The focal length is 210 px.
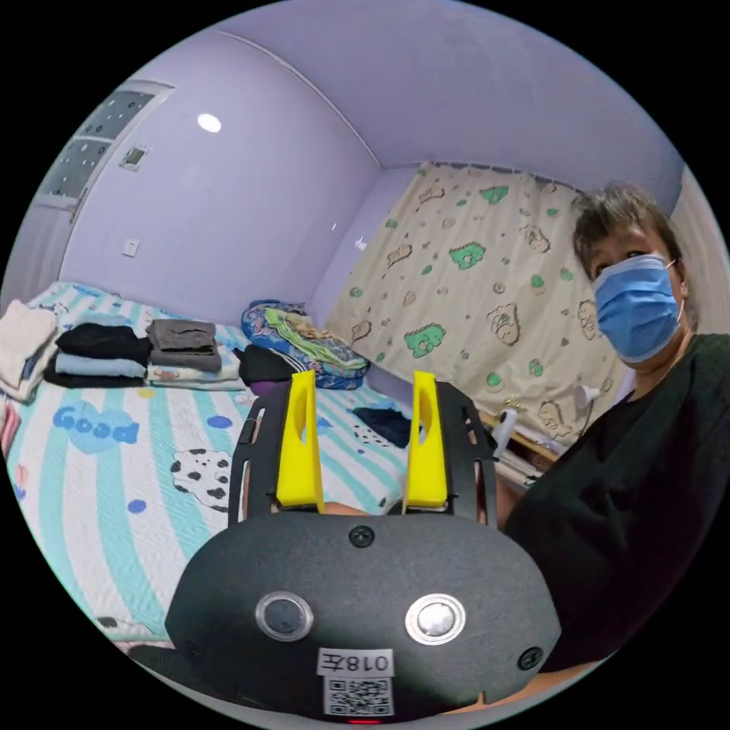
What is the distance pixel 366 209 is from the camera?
206.5 cm

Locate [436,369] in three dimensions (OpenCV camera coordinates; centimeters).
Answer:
(48.1, -0.3, 144.3)

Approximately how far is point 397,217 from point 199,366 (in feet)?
6.595

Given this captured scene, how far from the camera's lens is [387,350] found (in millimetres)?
1608

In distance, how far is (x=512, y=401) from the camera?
1158mm

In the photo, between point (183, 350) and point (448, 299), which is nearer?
point (183, 350)

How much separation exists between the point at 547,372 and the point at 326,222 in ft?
7.939

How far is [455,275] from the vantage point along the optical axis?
4.690ft

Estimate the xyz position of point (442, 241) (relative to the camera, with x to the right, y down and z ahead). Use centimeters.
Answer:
(61.5, -104.2, 148.7)

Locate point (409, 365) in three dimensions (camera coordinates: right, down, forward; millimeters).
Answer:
(307, -36, 1525)

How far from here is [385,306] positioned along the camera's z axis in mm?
1691

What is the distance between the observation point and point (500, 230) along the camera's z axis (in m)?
1.259

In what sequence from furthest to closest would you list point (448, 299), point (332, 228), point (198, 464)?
point (332, 228) > point (448, 299) > point (198, 464)

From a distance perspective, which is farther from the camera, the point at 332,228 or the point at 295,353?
the point at 332,228

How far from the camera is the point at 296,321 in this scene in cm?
181.0

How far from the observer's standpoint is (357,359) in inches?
68.55

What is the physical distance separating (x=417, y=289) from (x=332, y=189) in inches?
59.66

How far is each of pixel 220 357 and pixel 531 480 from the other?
1.565m

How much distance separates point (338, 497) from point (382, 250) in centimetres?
192.8

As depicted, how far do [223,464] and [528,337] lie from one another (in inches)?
66.96

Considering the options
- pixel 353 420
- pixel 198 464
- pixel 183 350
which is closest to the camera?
pixel 198 464

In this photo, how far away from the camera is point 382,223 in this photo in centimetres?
179.0

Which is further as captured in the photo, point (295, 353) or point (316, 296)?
point (316, 296)
